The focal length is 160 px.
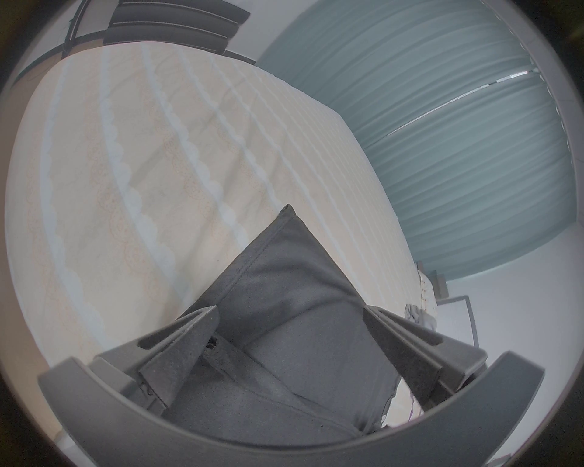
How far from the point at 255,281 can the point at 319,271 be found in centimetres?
10.3

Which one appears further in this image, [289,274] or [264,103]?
[264,103]

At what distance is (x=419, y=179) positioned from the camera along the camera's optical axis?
1.121m

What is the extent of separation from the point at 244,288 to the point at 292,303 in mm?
63

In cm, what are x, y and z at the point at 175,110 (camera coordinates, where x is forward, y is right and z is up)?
(14.1, -14.9, 16.0)

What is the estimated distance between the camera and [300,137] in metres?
0.345

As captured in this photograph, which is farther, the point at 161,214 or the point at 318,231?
the point at 318,231

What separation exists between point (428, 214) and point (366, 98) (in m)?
1.199

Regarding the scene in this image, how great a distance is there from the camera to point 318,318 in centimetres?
19.6

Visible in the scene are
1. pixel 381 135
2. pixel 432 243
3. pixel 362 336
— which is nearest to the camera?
pixel 362 336

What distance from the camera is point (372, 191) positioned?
0.684 metres

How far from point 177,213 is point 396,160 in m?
1.593

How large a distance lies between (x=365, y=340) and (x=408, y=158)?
149.2cm

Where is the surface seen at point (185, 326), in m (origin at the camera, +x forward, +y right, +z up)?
(0.062, -0.052, -0.046)

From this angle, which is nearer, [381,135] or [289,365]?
[289,365]

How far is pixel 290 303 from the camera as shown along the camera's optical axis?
17.3cm

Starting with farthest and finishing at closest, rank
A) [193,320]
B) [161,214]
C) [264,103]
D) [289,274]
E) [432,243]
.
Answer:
[432,243], [264,103], [289,274], [161,214], [193,320]

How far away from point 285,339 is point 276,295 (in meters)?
0.050

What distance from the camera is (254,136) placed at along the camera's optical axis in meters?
0.231

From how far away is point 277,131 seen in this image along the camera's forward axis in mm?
285

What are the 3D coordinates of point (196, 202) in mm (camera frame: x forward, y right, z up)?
(140, -93, 31)

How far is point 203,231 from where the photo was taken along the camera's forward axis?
13.8cm

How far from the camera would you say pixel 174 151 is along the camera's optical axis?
133mm
